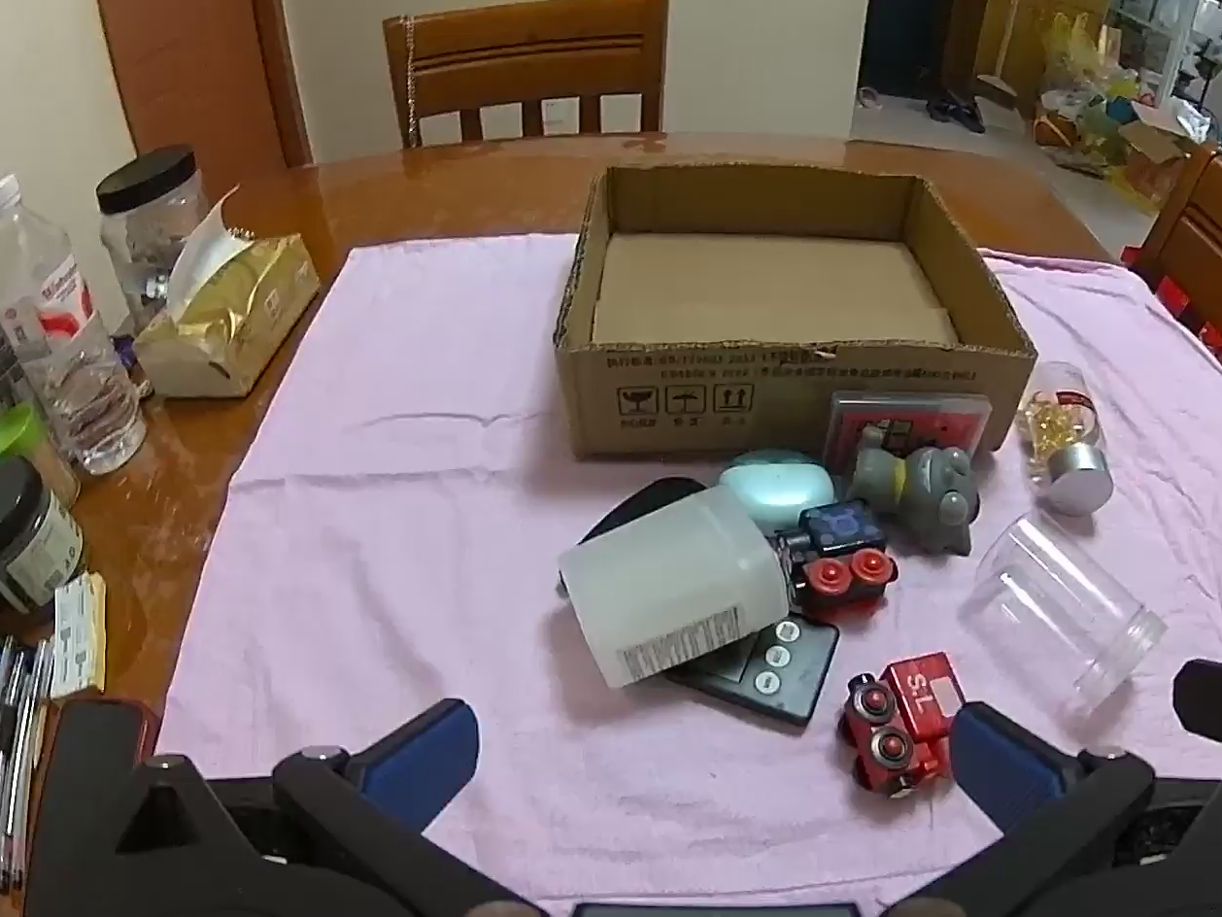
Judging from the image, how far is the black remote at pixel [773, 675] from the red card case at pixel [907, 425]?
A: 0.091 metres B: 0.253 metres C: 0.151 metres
C
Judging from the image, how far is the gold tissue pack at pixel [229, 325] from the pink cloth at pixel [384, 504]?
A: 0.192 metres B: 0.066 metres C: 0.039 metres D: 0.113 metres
A
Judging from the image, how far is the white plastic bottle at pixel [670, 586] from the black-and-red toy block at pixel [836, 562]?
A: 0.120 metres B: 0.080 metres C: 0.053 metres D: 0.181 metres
B
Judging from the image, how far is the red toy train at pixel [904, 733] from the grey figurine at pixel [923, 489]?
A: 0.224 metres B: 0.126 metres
B
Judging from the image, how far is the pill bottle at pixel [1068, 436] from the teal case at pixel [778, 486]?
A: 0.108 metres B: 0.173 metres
B
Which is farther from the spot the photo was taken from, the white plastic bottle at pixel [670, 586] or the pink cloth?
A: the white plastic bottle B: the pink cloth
B
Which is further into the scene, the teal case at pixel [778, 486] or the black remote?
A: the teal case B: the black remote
A
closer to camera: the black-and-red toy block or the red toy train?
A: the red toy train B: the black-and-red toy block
A
